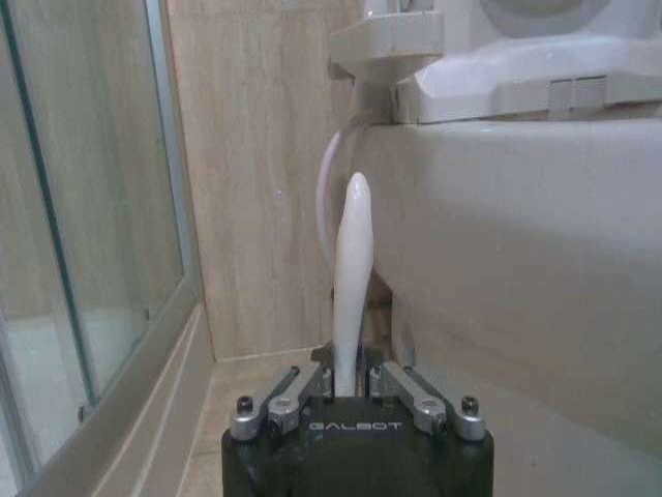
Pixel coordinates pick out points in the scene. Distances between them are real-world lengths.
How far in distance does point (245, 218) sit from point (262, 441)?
2.052 feet

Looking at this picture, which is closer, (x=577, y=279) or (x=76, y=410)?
(x=577, y=279)

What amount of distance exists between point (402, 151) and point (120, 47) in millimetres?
505

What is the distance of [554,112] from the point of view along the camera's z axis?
1.394 ft

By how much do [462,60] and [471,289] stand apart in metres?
0.23

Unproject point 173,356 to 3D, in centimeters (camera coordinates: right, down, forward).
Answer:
(-29.9, 13.7, 62.3)

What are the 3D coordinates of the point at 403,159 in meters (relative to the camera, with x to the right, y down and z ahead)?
(0.083, -0.088, 0.400)

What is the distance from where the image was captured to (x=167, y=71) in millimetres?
642

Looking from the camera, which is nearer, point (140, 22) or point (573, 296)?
point (573, 296)

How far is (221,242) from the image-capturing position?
2.295 ft

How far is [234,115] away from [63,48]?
285mm

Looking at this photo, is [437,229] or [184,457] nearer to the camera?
[437,229]

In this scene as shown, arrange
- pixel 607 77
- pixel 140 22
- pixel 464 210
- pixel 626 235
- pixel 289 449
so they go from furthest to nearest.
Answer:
1. pixel 140 22
2. pixel 607 77
3. pixel 464 210
4. pixel 626 235
5. pixel 289 449

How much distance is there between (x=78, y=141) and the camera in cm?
45.2

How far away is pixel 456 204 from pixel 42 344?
0.45 m

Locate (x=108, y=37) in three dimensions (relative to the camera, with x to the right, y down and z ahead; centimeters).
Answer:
(-36.3, -26.6, 53.4)

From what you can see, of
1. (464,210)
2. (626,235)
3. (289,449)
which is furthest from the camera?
(464,210)

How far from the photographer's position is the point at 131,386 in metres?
0.49

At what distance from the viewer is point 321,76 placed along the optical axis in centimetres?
68.3

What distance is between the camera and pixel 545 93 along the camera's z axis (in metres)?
0.42

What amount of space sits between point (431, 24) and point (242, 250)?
53.7 centimetres

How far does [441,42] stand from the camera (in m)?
0.26

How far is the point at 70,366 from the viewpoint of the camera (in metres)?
0.40
